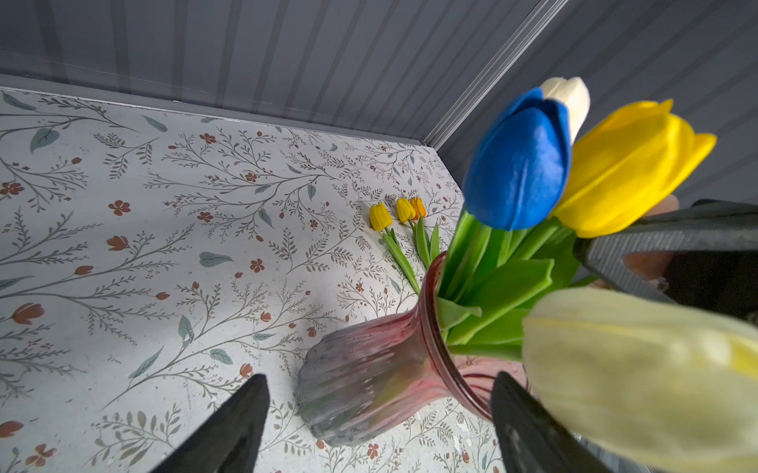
1. If this shot were displayed mirrored, like a selfie preview, is the blue tulip at column 517, row 176 on the left or right of the vase at column 383, row 365?
Left
2. If the picture were rotated 270 degrees clockwise, would the blue tulip at column 517, row 176 appear above or below the vase at column 383, row 365?
Above
3. Adding atmospheric haze in post, where far objects fade toward gray, which of the white tulip at column 643, row 371 or the vase at column 383, row 365 would keep more of its original color?
The white tulip
4. After the wrist spins the camera 180 degrees about its viewing axis, where does the white tulip at column 643, row 371 appear, left or right?
Left
5. Suppose a fan blew on the white tulip at column 643, row 371 from the side that faces away from the centre of the picture. Which way would it get pushed, left or right?
Left
